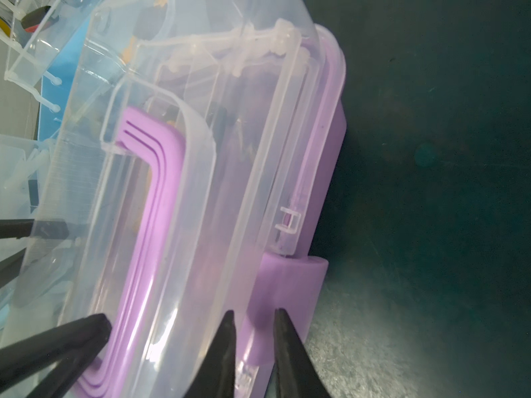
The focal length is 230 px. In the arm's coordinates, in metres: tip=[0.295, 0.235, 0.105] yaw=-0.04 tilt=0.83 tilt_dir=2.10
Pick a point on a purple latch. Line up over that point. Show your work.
Purple latch: pixel (291, 289)
Where the gripper would land: (256, 321)
Gap right in the image ≈ 0.011 m
Gap up in the image ≈ 0.012 m
Image right, in the arm's axes = (cos(yaw), sin(yaw)) = (cos(-0.04), sin(-0.04)) = (0.999, -0.040)
Image up, in the arm's axes = (-sin(yaw), cos(yaw)) = (0.040, 0.999)
Move = gap right * image right + gap up * image up = 0.011 * (0.999, -0.040) + 0.012 * (0.040, 0.999) = (0.011, 0.012) m
New position = tip + move = (0.295, 0.235) + (0.011, 0.012) = (0.306, 0.247) m
Length of the move = sqrt(0.011^2 + 0.012^2) = 0.016 m
Lined up already (within 0.02 m)? 0.016 < 0.02, so yes
